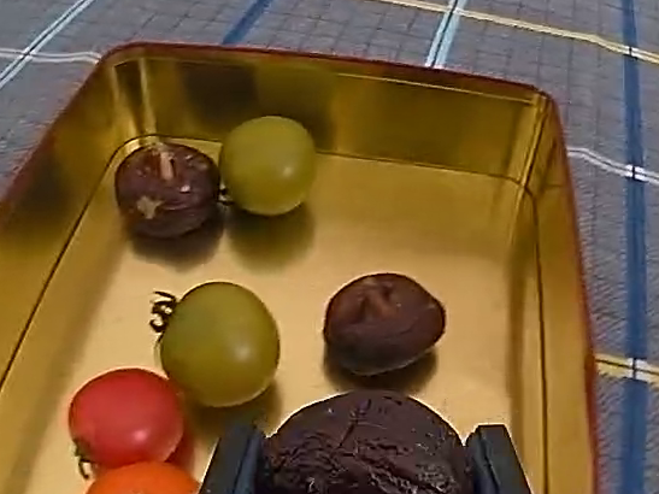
**Question:** If every pixel's x is replaced by the image width minus x, which side of the dark brown wrinkled fruit @ [360, 481] does the dark wrinkled passion fruit @ [166, 182] land on, left or right?
**Answer:** right

**Question:** A time-of-flight sensor at the camera times light round trips. Which gives the longer round trip: the dark brown wrinkled fruit @ [360, 481] or the dark wrinkled passion fruit @ [166, 182]?
**Answer:** the dark wrinkled passion fruit

**Question:** Would the dark wrinkled passion fruit @ [166, 182] mostly fit inside a crop of the image's right half?
**Answer:** no

**Question:** Viewed upside down, would the dark wrinkled passion fruit @ [166, 182] look higher in the photo than the dark brown wrinkled fruit @ [360, 481]?
**Answer:** no

